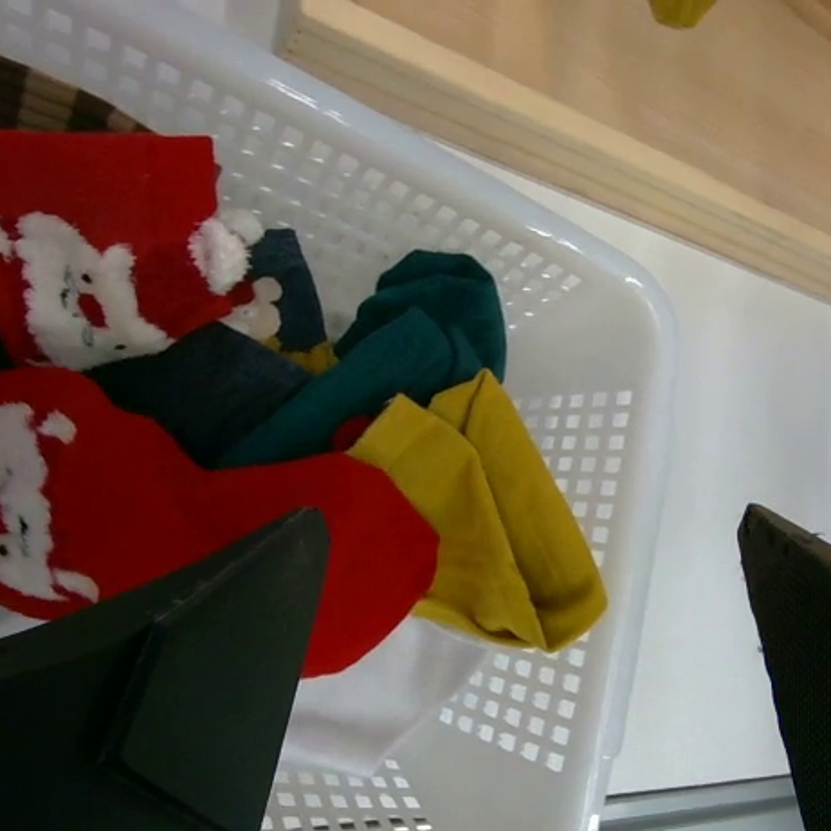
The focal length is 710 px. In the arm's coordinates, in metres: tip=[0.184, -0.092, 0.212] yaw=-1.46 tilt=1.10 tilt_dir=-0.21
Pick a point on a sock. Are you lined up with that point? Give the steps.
Sock: at (69, 503)
Where the gripper would land, going straight down: (353, 527)
Error right in the image ≈ -0.087 m
Error up in the image ≈ 0.007 m
Image right, in the arm's axes = (cos(yaw), sin(yaw)) = (cos(-1.46), sin(-1.46)) = (0.111, -0.994)
Image up, in the arm's axes = (-sin(yaw), cos(yaw)) = (0.994, 0.111)
Move = error right × image right + error up × image up = -0.087 × (0.111, -0.994) + 0.007 × (0.994, 0.111) = (-0.003, 0.087) m
Goal = tip + move = (0.184, -0.092) + (-0.003, 0.087) = (0.181, -0.005) m
Distance to move = √((-0.003)² + 0.087²) = 0.087 m
Lined up (within 0.02 m)? 0.087 ≥ 0.02, so no
